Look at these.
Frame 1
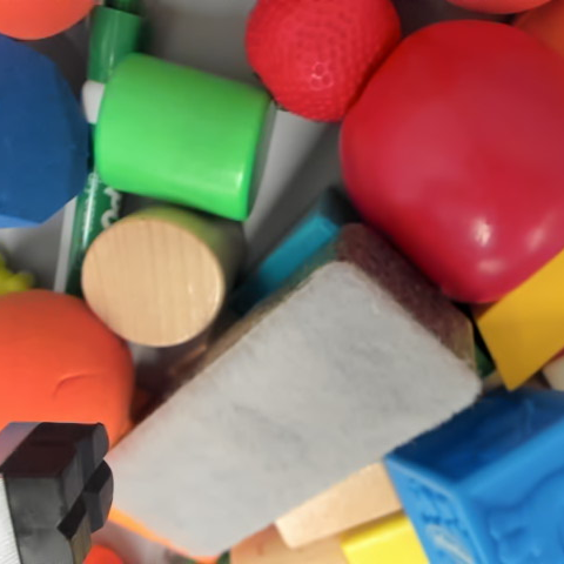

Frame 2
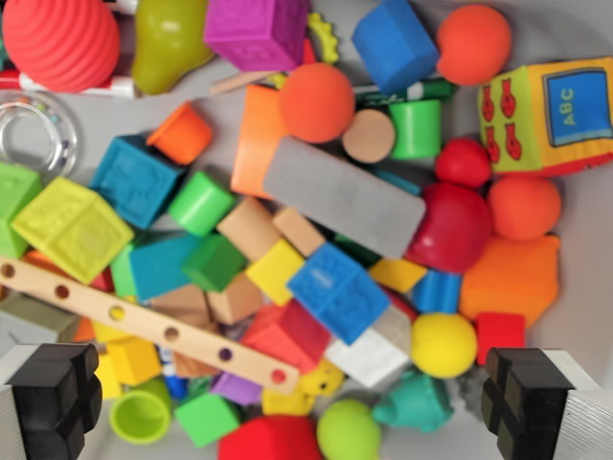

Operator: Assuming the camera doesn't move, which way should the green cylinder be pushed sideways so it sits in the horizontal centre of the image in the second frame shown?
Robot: left
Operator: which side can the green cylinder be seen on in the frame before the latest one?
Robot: left
